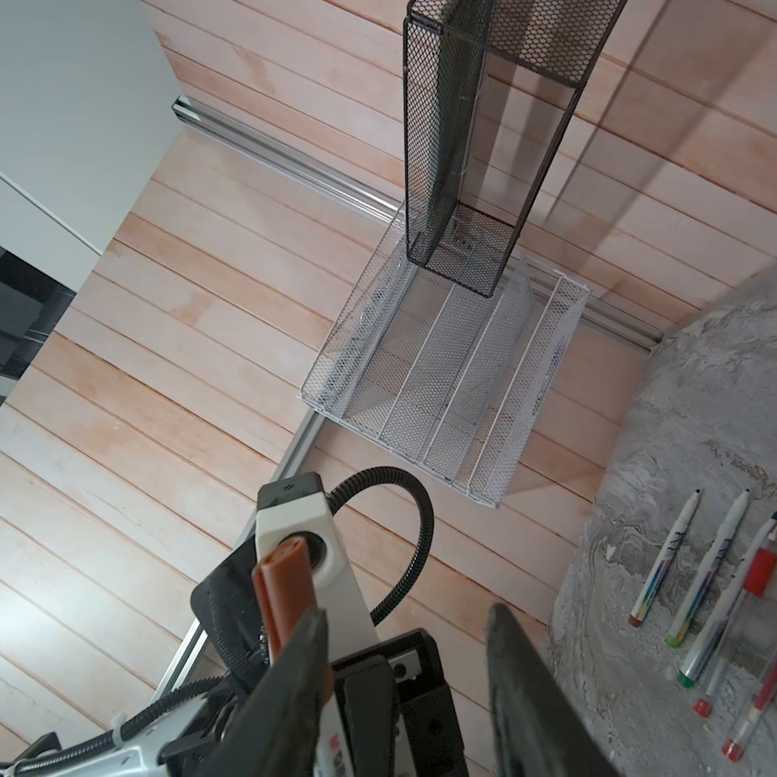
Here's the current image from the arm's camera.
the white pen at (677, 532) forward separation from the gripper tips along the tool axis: 24.6 cm
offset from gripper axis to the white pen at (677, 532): 25.1 cm to the right, 21.1 cm down
